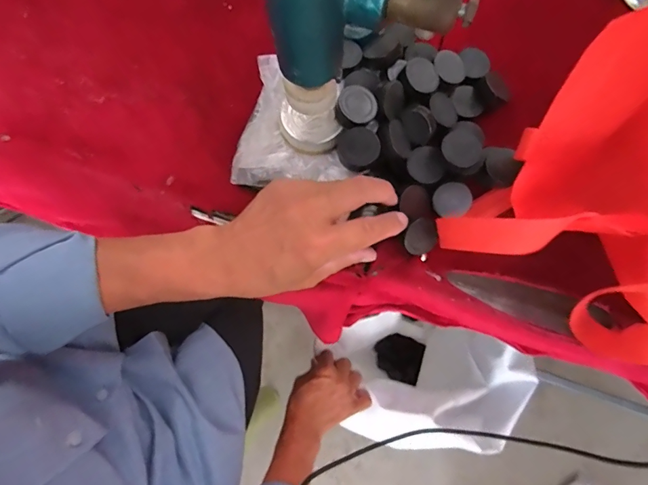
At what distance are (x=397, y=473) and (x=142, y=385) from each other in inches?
29.28

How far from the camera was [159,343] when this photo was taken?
1.475 feet

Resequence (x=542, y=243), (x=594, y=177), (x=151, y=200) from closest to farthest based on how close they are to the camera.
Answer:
(x=542, y=243), (x=594, y=177), (x=151, y=200)

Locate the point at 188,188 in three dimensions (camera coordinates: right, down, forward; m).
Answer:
(-0.129, -0.051, 0.380)

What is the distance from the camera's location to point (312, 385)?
531 mm

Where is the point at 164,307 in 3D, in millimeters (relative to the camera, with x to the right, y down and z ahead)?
(-187, 76, 470)

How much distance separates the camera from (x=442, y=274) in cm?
34.3

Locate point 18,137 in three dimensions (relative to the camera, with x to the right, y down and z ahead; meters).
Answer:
(-0.293, -0.101, 0.385)

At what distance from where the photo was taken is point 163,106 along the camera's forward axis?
1.252 ft

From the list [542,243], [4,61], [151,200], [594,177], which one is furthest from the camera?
[4,61]

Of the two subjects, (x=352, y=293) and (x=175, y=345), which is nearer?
(x=352, y=293)

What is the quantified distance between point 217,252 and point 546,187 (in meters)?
0.26

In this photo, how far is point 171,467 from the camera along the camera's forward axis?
1.274 ft

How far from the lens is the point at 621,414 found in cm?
88.2

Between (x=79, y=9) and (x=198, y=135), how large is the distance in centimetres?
20.0

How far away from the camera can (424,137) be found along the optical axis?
0.34 metres

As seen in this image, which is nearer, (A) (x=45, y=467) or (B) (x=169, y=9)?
(A) (x=45, y=467)

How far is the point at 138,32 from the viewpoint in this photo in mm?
407

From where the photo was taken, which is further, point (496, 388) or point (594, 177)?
point (496, 388)

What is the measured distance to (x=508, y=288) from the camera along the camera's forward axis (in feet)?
1.13

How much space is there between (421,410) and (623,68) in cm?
48.8

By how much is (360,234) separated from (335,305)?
13.6cm

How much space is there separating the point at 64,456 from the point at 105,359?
112mm
